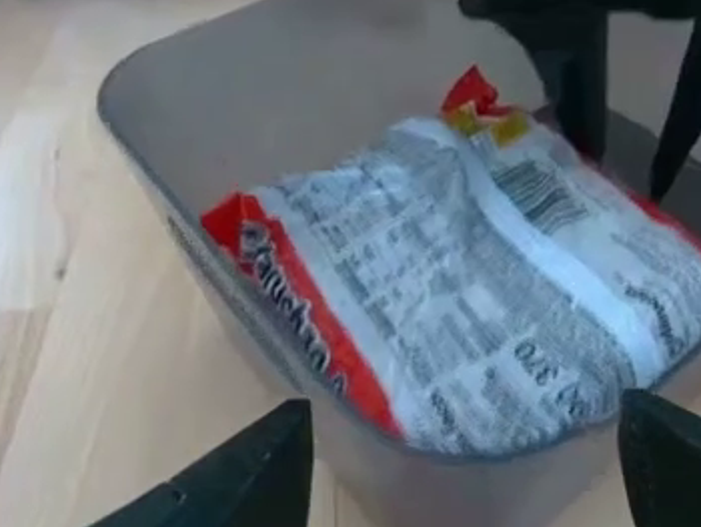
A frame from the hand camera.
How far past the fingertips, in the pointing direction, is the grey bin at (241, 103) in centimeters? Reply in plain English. I'd say 11 centimetres.
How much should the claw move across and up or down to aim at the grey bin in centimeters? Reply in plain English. 6 centimetres to the left and 5 centimetres up.
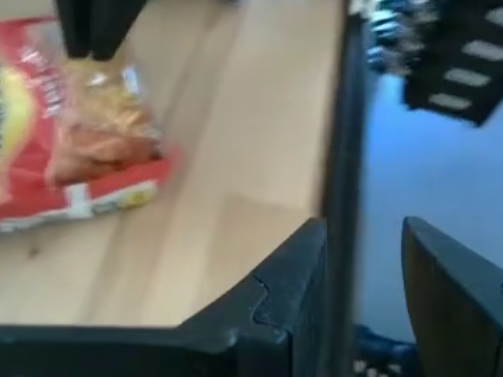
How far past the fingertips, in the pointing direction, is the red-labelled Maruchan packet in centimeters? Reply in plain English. I'd say 9 centimetres.
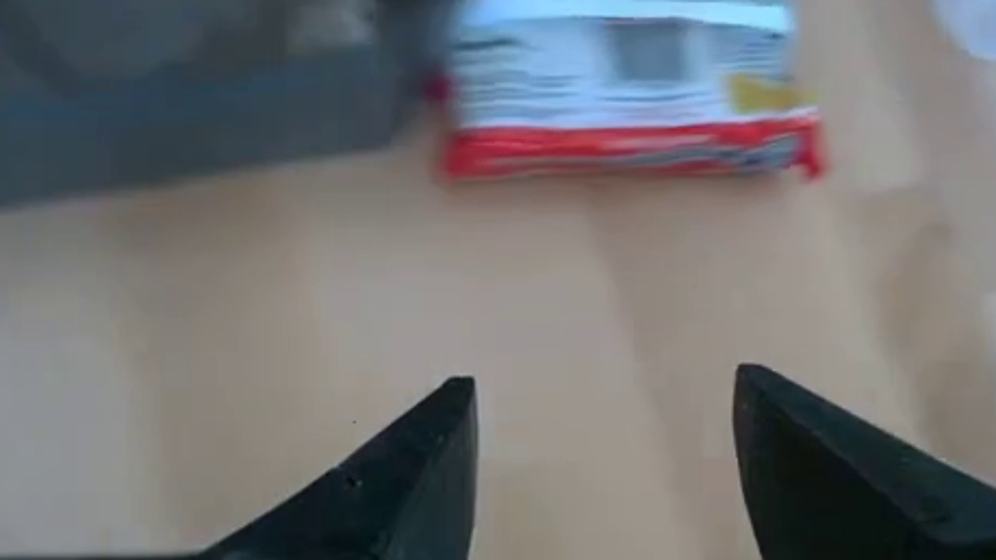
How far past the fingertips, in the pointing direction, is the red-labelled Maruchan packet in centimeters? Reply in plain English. I'd say 14 centimetres.
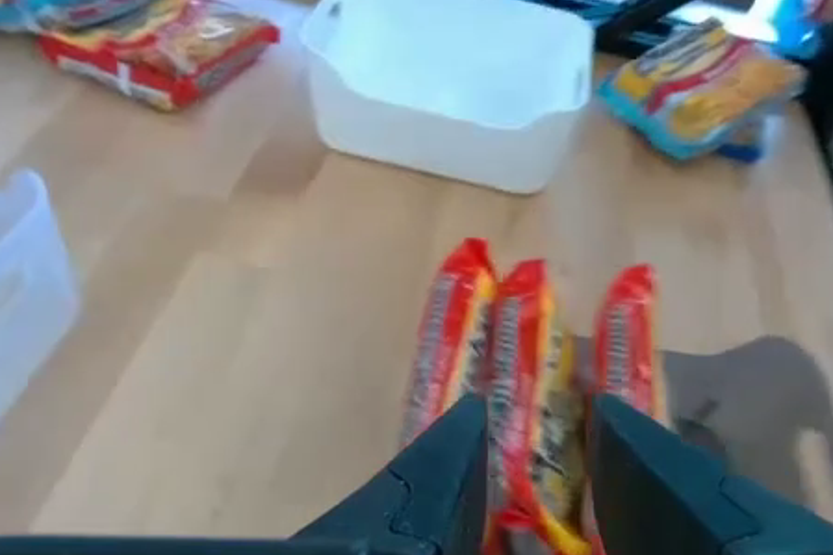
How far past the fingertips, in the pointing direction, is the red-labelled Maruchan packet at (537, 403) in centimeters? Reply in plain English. I'd say 10 centimetres.
